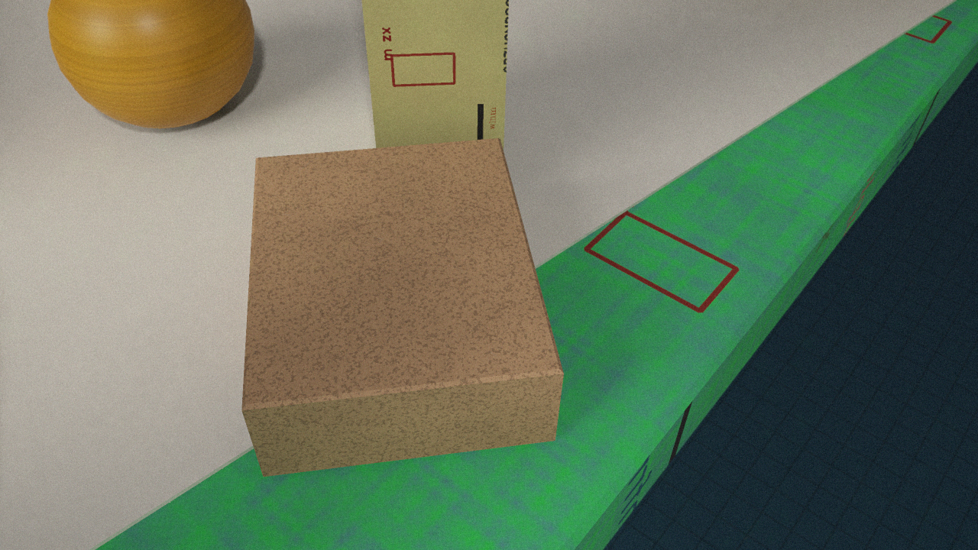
> Say the depth of the surface at 110,30. (Unit: centimeters) Reply in plain English.
Close to 23.9 centimeters.
> the surface at 888,549 vs the surface at 409,197, which is further away
Reply in plain English.
My answer is the surface at 888,549.
> Say the depth of the box at 393,309. (Unit: centimeters) Reply in plain English.
19.0 centimeters or so.
> Is it the surface at 238,21 or the surface at 315,467 that's farther from the camera? Reply in plain English.
The farther one is the surface at 238,21.
> What's the range from the camera to the surface at 239,370, in centimeters? Reply in plain English.
Close to 21.1 centimeters.
> The surface at 325,208 — depth, in centimeters? Reply in plain English.
Estimated at 21.3 centimeters.
